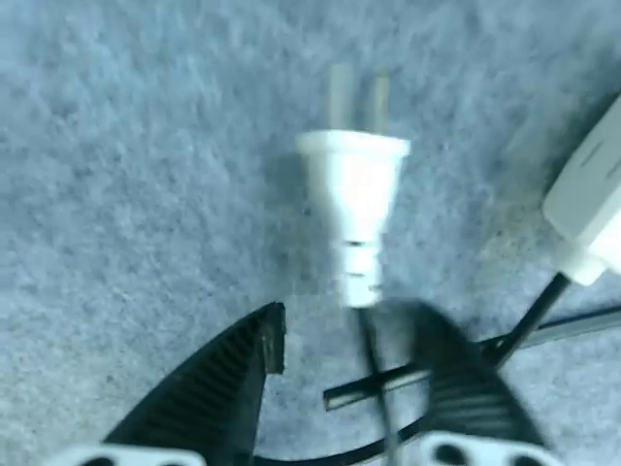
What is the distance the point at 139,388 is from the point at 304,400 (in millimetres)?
52

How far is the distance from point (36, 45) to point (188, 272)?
65mm

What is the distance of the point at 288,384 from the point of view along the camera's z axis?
13.8cm

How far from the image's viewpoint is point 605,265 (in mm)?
97

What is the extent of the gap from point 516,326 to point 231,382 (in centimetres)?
8.2

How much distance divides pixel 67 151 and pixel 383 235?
3.27 inches

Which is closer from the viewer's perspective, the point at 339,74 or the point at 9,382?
the point at 339,74

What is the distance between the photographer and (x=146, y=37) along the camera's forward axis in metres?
0.100

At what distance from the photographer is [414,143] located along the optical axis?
0.357 feet

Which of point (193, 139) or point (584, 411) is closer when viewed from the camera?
point (193, 139)

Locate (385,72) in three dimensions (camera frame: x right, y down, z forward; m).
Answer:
(0.015, -0.038, 0.103)

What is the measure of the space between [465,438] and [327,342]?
0.192 feet

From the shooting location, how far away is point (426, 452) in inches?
2.97

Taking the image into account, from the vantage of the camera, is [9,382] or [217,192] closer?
[217,192]

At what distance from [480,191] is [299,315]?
0.061m

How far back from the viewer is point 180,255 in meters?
0.120

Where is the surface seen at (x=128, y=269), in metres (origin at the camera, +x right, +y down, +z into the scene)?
(-0.053, 0.010, 0.121)

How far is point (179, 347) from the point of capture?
0.131 metres

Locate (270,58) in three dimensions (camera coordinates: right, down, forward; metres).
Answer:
(-0.012, -0.040, 0.102)

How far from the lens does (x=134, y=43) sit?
0.100 m

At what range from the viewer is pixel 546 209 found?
0.367ft
